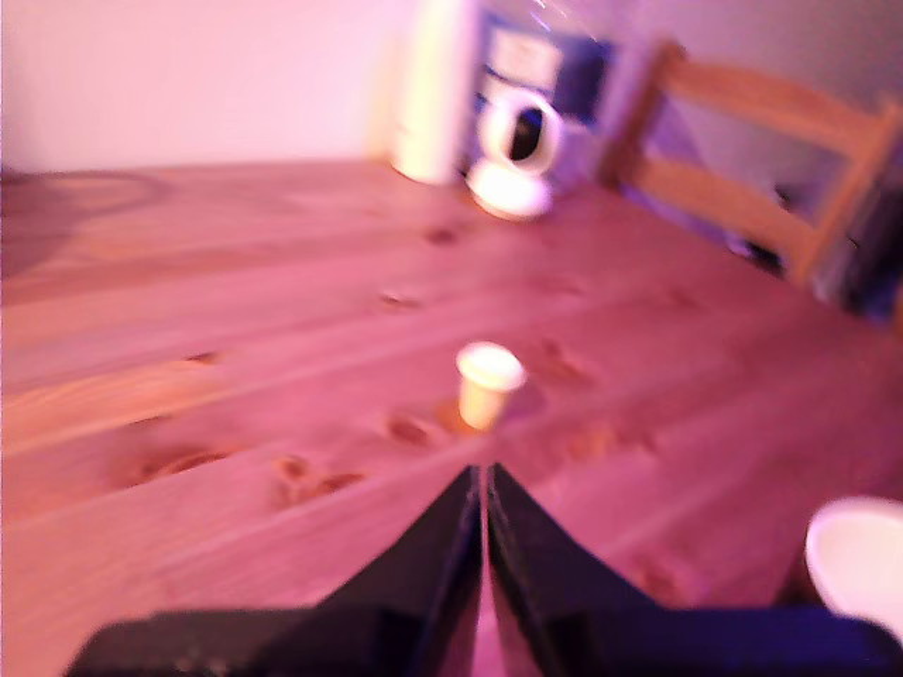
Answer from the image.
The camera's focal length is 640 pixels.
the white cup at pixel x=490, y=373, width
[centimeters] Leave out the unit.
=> 3.3
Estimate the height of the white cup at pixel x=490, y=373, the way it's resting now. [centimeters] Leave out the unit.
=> 4.3
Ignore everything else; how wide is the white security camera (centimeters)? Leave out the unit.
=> 7.0
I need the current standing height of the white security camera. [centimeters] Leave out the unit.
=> 11.4
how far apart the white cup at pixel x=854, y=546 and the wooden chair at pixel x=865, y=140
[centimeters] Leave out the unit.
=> 58.7
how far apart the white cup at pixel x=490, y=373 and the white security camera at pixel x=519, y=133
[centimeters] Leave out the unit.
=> 33.6
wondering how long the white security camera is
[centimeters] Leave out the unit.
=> 12.4
